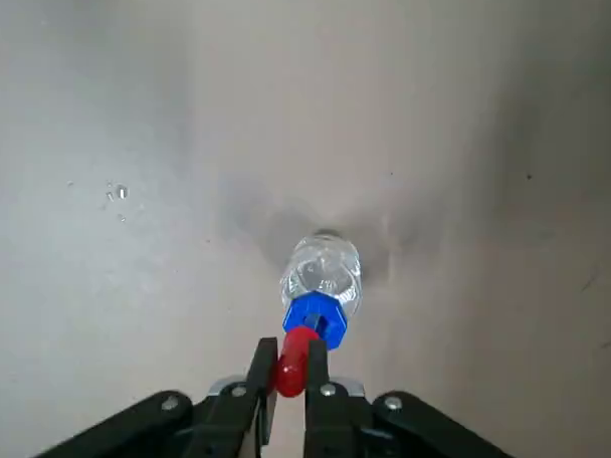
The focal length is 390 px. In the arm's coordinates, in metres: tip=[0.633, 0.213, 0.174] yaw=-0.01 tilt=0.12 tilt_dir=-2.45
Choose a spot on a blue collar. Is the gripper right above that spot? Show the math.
Blue collar: at (317, 318)
Where the gripper would land: (311, 298)
Offset right in the image ≈ 0.003 m
Offset up in the image ≈ -0.011 m
Image right, in the arm's axes = (cos(yaw), sin(yaw)) = (cos(-0.01), sin(-0.01)) = (1.000, -0.010)
Image up, in the arm's axes = (-sin(yaw), cos(yaw)) = (0.010, 1.000)
Move = offset right × image right + offset up × image up = 0.003 × (1.000, -0.010) + (-0.011) × (0.010, 1.000) = (0.003, -0.011) m
New position = tip + move = (0.633, 0.213) + (0.003, -0.011) = (0.636, 0.202) m
Length of the move = √(0.003² + (-0.011)²) = 0.011 m
Lined up (within 0.02 m)? 0.011 < 0.02, so yes
